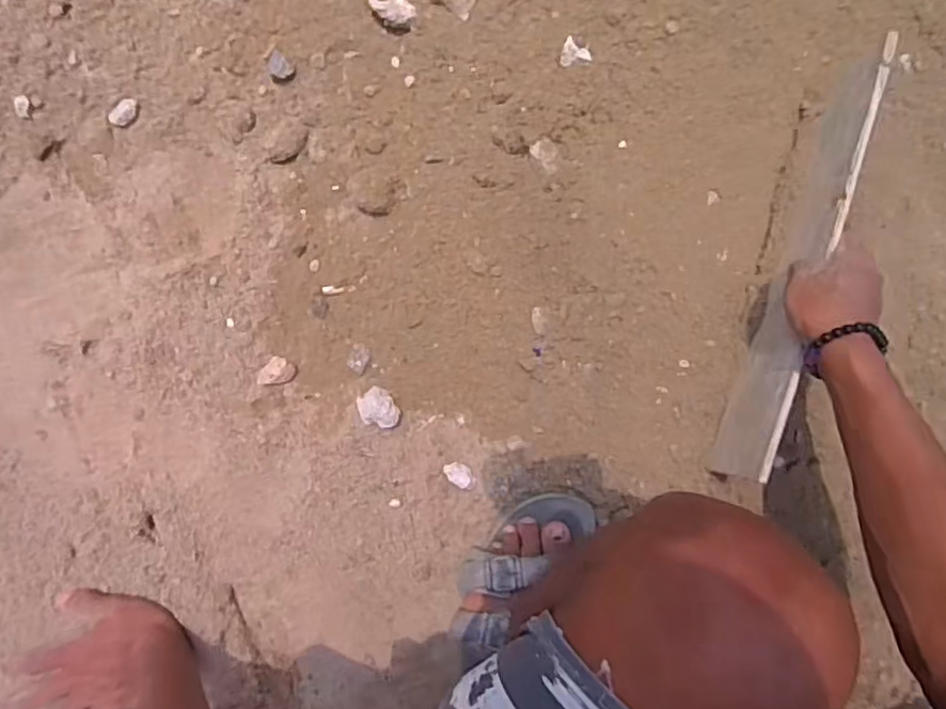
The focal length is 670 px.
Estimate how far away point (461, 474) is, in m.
0.633
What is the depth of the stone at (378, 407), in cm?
62.8
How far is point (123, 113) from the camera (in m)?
0.623
